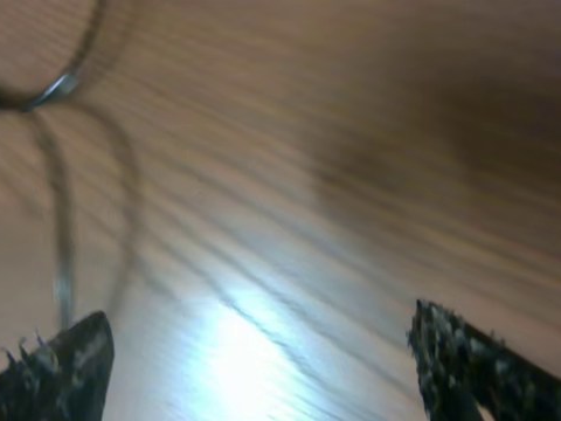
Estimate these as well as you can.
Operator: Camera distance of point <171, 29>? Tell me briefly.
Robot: Approximately 6.9 in.
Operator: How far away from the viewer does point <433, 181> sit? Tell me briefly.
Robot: 5.9 in from the camera.
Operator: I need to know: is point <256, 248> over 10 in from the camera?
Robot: No
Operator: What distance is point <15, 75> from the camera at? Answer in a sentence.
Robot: It's roughly 8.0 in from the lens.
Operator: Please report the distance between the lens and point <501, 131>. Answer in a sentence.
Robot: Its depth is about 5.6 in.
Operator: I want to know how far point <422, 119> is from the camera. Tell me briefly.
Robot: About 5.9 in.
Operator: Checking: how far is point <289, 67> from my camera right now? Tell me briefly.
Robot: Estimated at 6.4 in.
